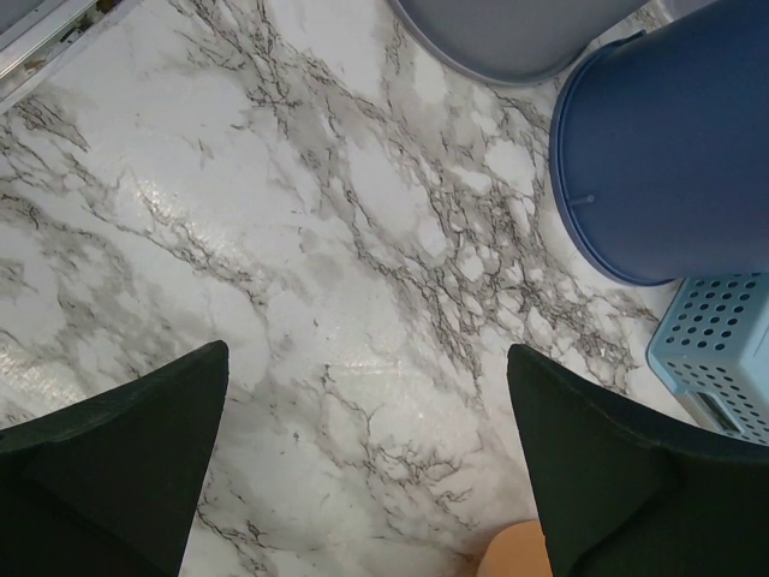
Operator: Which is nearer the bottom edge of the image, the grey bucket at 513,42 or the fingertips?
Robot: The fingertips.
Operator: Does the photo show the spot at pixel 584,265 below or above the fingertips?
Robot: Above.
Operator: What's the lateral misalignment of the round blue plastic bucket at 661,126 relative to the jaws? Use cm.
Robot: 21 cm right.
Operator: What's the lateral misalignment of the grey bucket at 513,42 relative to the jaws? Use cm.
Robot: 10 cm right.
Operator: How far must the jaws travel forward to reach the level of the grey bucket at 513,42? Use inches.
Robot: ~12 in.
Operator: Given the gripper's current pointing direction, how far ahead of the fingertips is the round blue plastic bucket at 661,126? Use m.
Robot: ~0.23 m.
